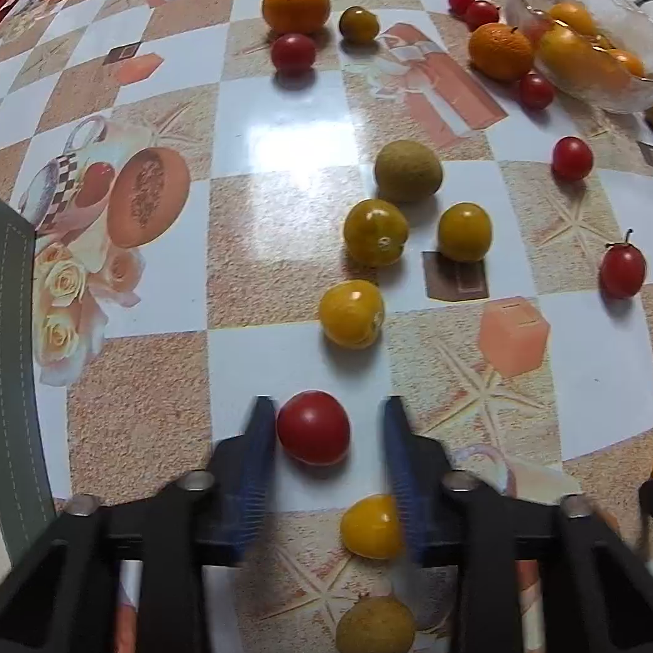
How wide does the red tomato at column 313, row 427 measure?
Roughly 0.022 m.

Work out how far the brown round fruit at column 376, row 631 is from the camera's viewpoint.
It's about 0.087 m away.

I'm wondering how far the brown round fruit at column 376, row 631 is from the yellow tomato at column 369, row 528.
approx 0.036 m

